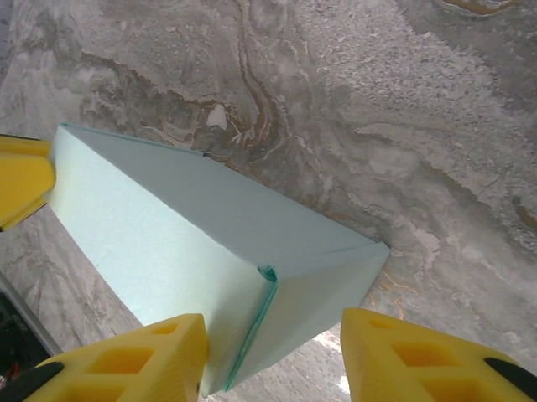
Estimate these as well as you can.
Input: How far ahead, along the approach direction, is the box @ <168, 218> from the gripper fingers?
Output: Around 30 millimetres to go.
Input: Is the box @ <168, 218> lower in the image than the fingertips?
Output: No.
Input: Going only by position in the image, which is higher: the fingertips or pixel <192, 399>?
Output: The fingertips are higher in the image.
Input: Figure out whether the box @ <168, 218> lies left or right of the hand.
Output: It's left for the box @ <168, 218>.
